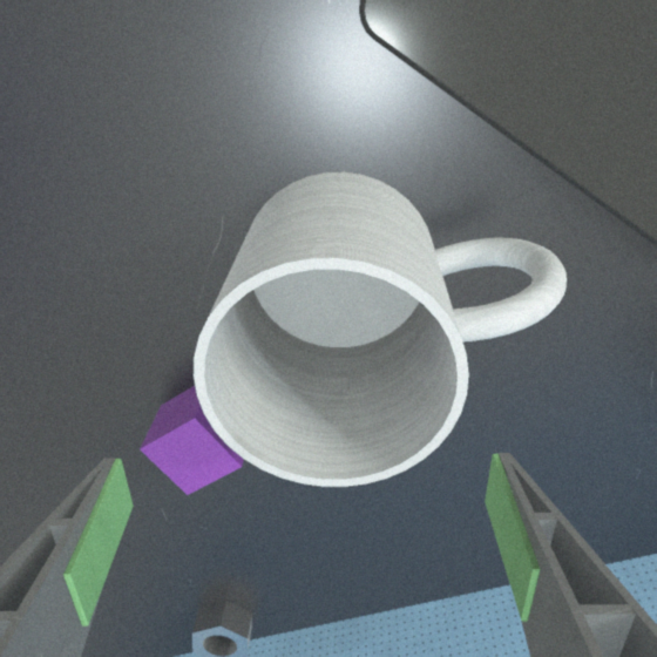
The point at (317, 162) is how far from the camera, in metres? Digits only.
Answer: 0.22
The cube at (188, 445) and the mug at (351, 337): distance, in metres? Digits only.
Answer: 0.08
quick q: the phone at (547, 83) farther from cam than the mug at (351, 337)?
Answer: no
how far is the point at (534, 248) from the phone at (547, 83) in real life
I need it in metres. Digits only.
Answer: 0.06
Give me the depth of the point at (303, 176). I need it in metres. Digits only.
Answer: 0.23
